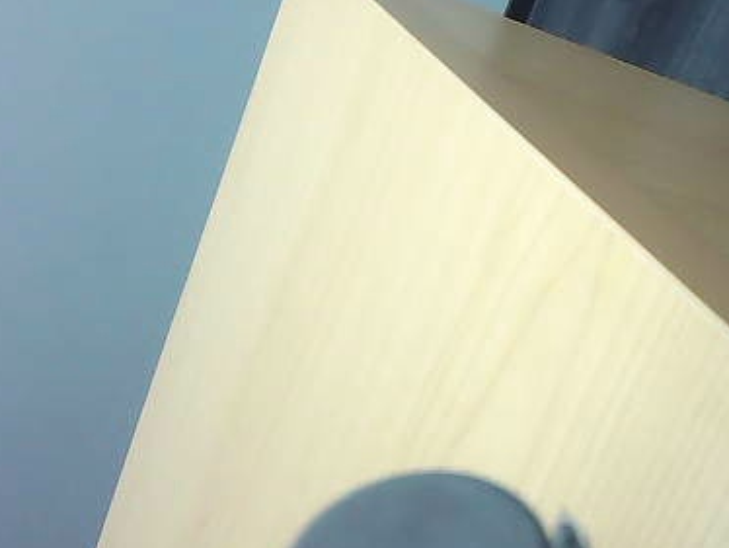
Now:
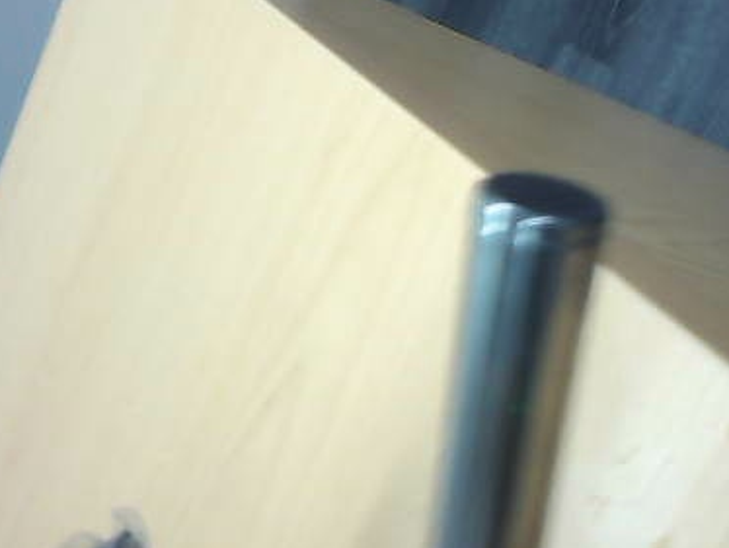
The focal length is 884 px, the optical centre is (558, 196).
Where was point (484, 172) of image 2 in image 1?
[674, 276]
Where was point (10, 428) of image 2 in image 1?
[208, 487]
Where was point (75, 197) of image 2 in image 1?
[269, 259]
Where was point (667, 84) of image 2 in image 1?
out of view
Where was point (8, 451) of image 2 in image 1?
[206, 511]
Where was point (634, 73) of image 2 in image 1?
out of view
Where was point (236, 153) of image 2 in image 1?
[413, 226]
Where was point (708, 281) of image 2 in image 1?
out of view
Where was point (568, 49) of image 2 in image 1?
out of view
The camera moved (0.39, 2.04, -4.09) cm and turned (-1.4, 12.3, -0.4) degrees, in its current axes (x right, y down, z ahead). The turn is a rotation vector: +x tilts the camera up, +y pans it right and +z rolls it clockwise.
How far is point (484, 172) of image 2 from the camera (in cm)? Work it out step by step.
Same point in image 1: (674, 276)
Lens distortion: small
Without the rotation = (674, 276) rotated by (1.4, -12.3, 0.4) degrees = (483, 254)
Shift in y = 254 − 172 = 82 px
Pixels from centre = 254 − 196 = 58 px
Depth = (focal length × move down − pixels from centre × move ahead) ÷ shift = (884 × 2.04 − 58 × (-4.09)) ÷ 82 = (1803.36 − (-237.22)) ÷ 82 = 2040.58 ÷ 82 = 24.9 cm
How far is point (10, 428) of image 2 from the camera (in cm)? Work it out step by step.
Same point in image 1: (208, 487)
Lens distortion: small
Without the rotation = (208, 487) rotated by (1.4, -12.3, 0.4) degrees = (-34, 493)
Shift in y = 493 − 428 = 65 px
Pixels from centre = 493 − 196 = 297 px
Depth = (focal length × move down − pixels from centre × move ahead) ÷ shift = (884 × 2.04 − 297 × (-4.09)) ÷ 65 = (1803.36 − (-1214.73)) ÷ 65 = 3018.09 ÷ 65 = 46.4 cm
